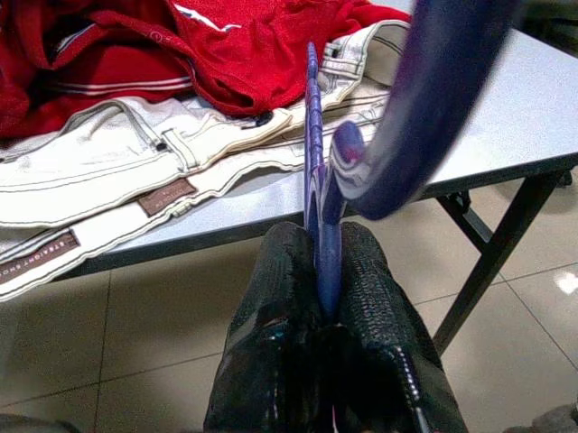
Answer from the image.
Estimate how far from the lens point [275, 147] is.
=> 28.0 centimetres
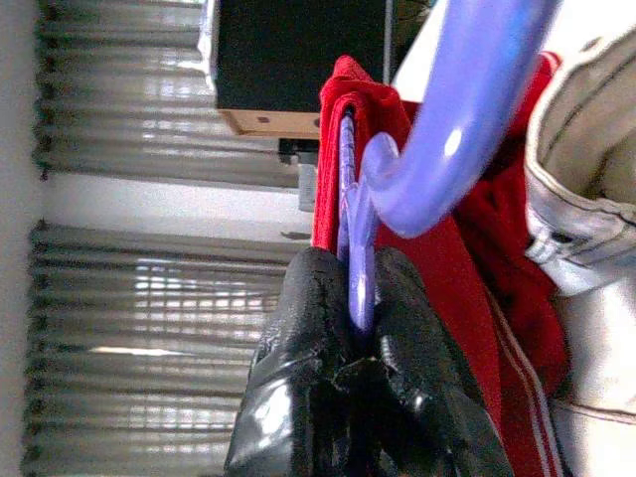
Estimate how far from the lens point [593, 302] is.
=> 17.1 centimetres
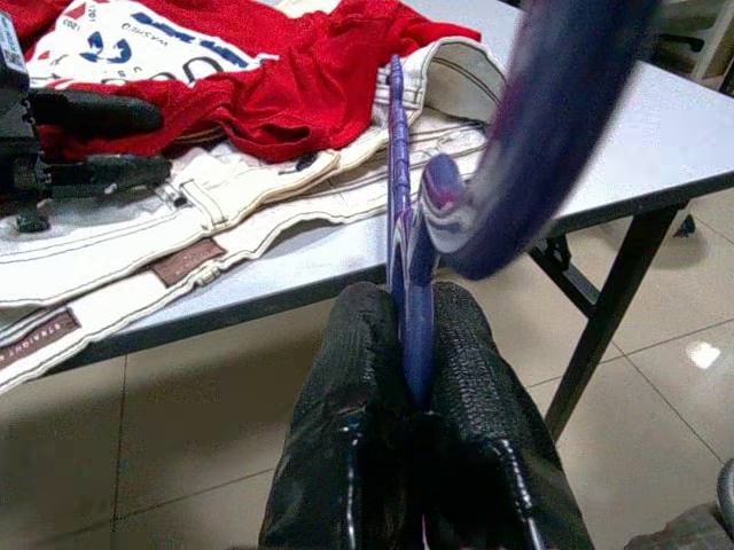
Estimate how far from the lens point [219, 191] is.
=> 27.9 centimetres
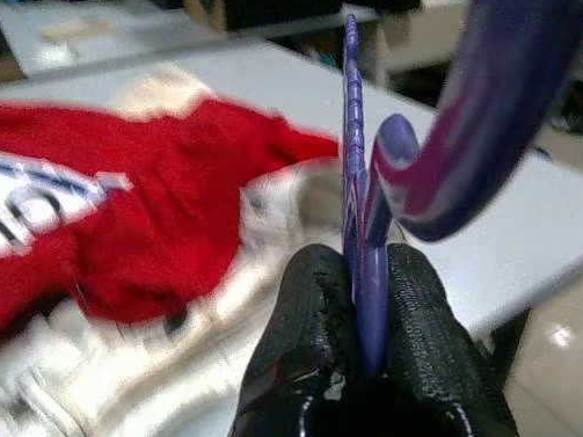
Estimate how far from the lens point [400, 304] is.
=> 6.8 centimetres
